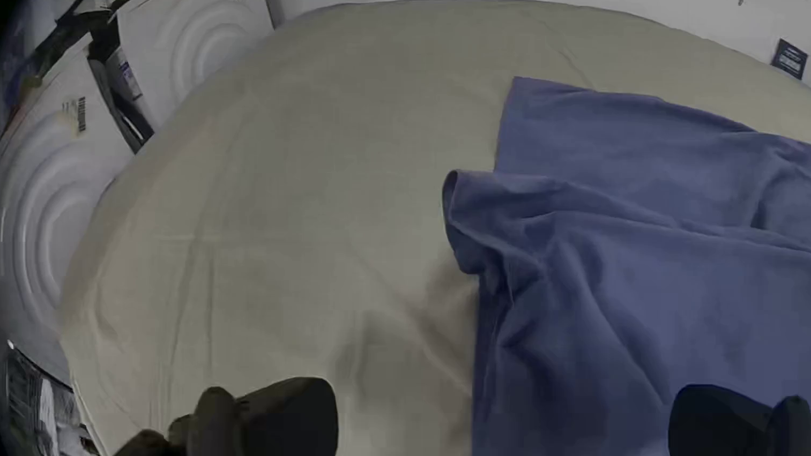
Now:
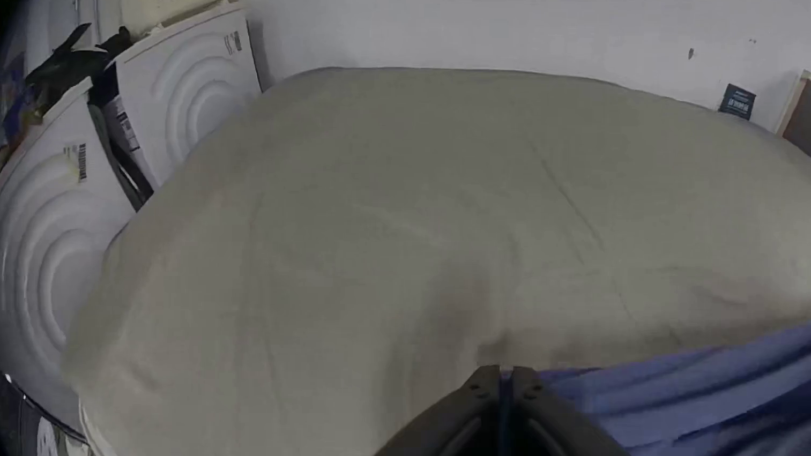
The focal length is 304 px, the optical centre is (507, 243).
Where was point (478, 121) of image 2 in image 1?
[499, 36]
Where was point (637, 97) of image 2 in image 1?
[682, 37]
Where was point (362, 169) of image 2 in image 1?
[355, 79]
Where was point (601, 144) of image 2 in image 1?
[645, 66]
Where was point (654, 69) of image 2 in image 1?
[700, 12]
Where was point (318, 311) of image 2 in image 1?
[266, 232]
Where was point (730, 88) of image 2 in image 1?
[782, 43]
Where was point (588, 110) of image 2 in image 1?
[629, 37]
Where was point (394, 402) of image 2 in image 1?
[332, 360]
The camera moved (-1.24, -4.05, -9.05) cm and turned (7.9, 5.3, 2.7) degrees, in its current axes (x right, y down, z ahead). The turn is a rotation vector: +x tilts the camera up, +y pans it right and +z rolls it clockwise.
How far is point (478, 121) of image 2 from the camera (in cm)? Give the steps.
Same point in image 1: (499, 36)
Lens distortion: too large to triangulate
Depth by eye ≈ 54.2 cm
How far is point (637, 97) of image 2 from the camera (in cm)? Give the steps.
Same point in image 1: (682, 37)
Lens distortion: too large to triangulate
Depth by eye ≈ 82.4 cm
